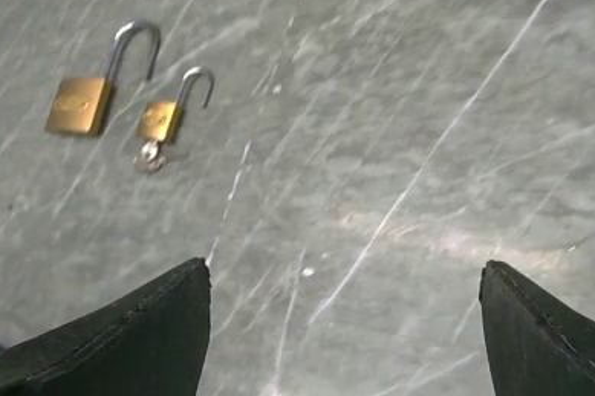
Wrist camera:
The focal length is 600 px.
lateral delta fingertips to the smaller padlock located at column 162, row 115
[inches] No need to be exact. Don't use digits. Left: six inches.
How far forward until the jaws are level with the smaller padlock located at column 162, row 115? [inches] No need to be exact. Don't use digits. Eleven inches.
